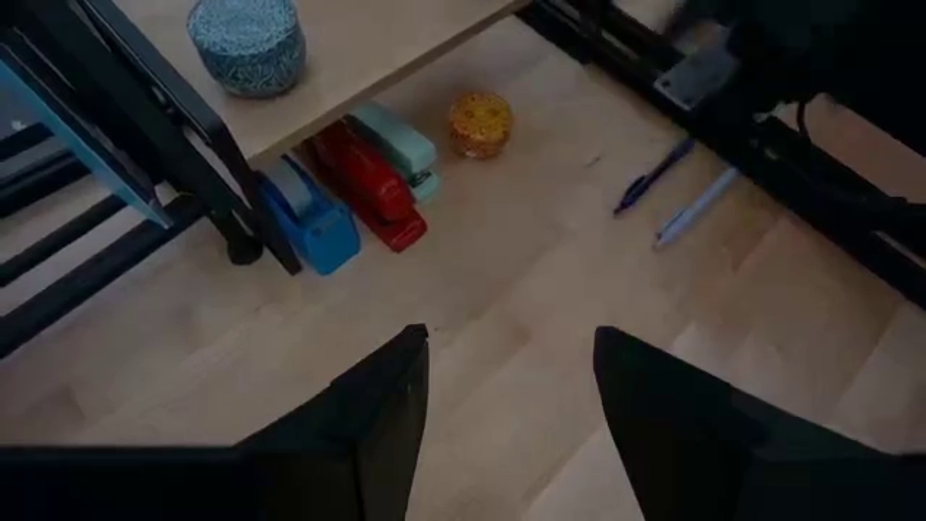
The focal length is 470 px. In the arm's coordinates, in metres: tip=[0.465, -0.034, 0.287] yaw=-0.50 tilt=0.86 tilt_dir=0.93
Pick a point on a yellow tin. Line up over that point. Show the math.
Yellow tin: at (481, 123)
Spot straight below the gripper: (421, 466)
Error right in the image ≈ 0.041 m
Error up in the image ≈ 0.303 m
Image right, in the arm's axes = (cos(yaw), sin(yaw)) = (cos(-0.50), sin(-0.50)) = (0.878, -0.479)
Image up, in the arm's axes = (-sin(yaw), cos(yaw)) = (0.479, 0.878)
Move = error right · image right + error up · image up = 0.041 · (0.878, -0.479) + 0.303 · (0.479, 0.878) = (0.181, 0.246) m
Target = tip + move = (0.465, -0.034) + (0.181, 0.246) = (0.646, 0.212) m
Length of the move = √(0.181² + 0.246²) = 0.305 m
Lined up before moving (within 0.02 m)? 0.305 ≥ 0.02, so no
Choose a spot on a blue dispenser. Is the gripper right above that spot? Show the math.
Blue dispenser: at (313, 217)
Spot straight below the gripper: (421, 466)
Error right in the image ≈ -0.099 m
Error up in the image ≈ 0.179 m
Image right, in the arm's axes = (cos(yaw), sin(yaw)) = (cos(-0.50), sin(-0.50)) = (0.878, -0.479)
Image up, in the arm's axes = (-sin(yaw), cos(yaw)) = (0.479, 0.878)
Move = error right · image right + error up · image up = -0.099 · (0.878, -0.479) + 0.179 · (0.479, 0.878) = (-0.001, 0.205) m
Target = tip + move = (0.465, -0.034) + (-0.001, 0.205) = (0.464, 0.171) m
Length of the move = √((-0.001)² + 0.205²) = 0.205 m
Lined up (within 0.02 m)? 0.205 ≥ 0.02, so no
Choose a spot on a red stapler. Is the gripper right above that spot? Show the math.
Red stapler: at (368, 188)
Spot straight below the gripper: (421, 466)
Error right in the image ≈ -0.058 m
Error up in the image ≈ 0.208 m
Image right, in the arm's axes = (cos(yaw), sin(yaw)) = (cos(-0.50), sin(-0.50)) = (0.878, -0.479)
Image up, in the arm's axes = (-sin(yaw), cos(yaw)) = (0.479, 0.878)
Move = error right · image right + error up · image up = -0.058 · (0.878, -0.479) + 0.208 · (0.479, 0.878) = (0.049, 0.210) m
Target = tip + move = (0.465, -0.034) + (0.049, 0.210) = (0.514, 0.176) m
Length of the move = √(0.049² + 0.210²) = 0.216 m
Lined up (within 0.02 m)? 0.216 ≥ 0.02, so no
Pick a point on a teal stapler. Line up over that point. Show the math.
Teal stapler: at (398, 142)
Spot straight below the gripper: (421, 466)
Error right in the image ≈ -0.036 m
Error up in the image ≈ 0.260 m
Image right, in the arm's axes = (cos(yaw), sin(yaw)) = (cos(-0.50), sin(-0.50)) = (0.878, -0.479)
Image up, in the arm's axes = (-sin(yaw), cos(yaw)) = (0.479, 0.878)
Move = error right · image right + error up · image up = -0.036 · (0.878, -0.479) + 0.260 · (0.479, 0.878) = (0.093, 0.246) m
Target = tip + move = (0.465, -0.034) + (0.093, 0.246) = (0.558, 0.212) m
Length of the move = √(0.093² + 0.246²) = 0.263 m
Lined up before moving (within 0.02 m)? 0.263 ≥ 0.02, so no
